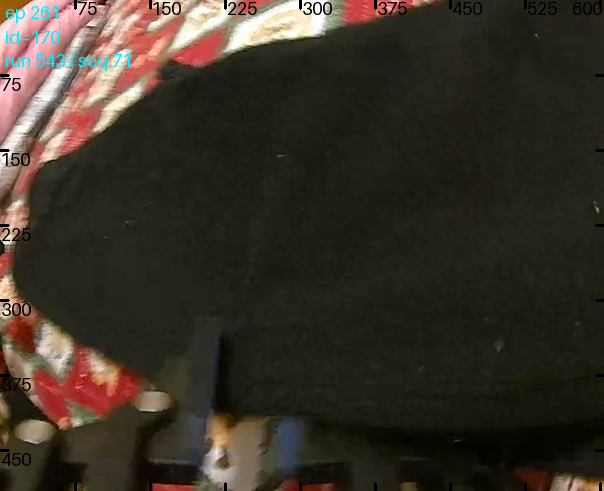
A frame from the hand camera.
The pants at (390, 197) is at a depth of four inches.
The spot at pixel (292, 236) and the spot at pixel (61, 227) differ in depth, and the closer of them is the spot at pixel (292, 236).
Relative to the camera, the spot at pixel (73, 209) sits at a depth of ten inches.
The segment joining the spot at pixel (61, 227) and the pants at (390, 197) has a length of ten inches.
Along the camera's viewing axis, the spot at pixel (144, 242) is seven inches out.
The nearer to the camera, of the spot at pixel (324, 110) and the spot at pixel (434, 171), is the spot at pixel (434, 171).
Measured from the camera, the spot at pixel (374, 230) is four inches away.
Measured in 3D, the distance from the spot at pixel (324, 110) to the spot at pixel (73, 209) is eight inches.
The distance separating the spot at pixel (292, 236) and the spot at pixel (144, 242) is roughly four inches.
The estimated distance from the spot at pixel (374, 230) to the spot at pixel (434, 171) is one inch.
